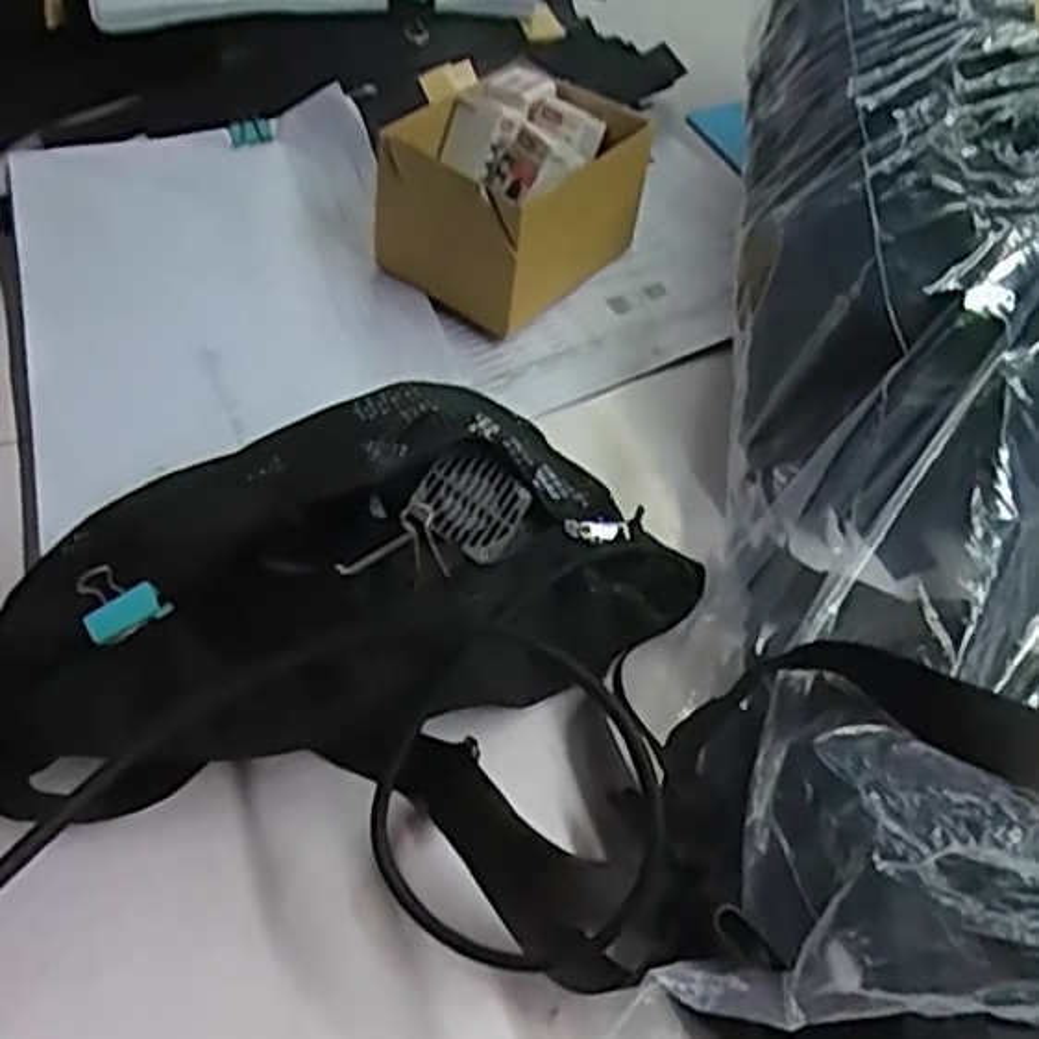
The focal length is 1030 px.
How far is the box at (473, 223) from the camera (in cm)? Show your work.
Endpoints: (374, 202), (640, 202)
Actual size ≈ 15.4 cm
Apparent size = 640 − 374 = 266 px
Distance from the camera = focal length × actual size ÷ apparent size = 1030 × 15.4 ÷ 266 = 59.6 cm
